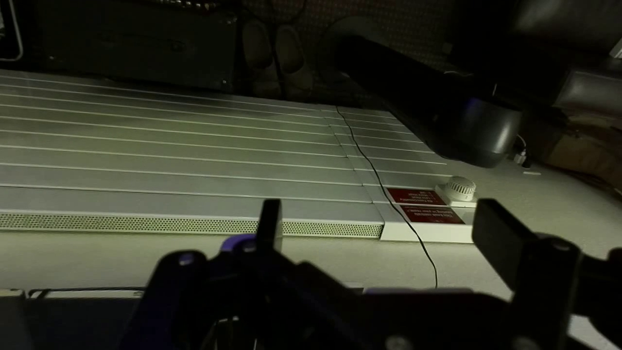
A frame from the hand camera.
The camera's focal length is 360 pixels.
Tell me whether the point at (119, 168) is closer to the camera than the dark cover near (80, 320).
No
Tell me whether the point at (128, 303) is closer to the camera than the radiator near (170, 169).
Yes
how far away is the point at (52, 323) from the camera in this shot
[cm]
43.3
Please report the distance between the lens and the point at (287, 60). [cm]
137.4
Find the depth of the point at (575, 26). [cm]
114.4
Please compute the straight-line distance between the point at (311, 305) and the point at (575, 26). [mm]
1447
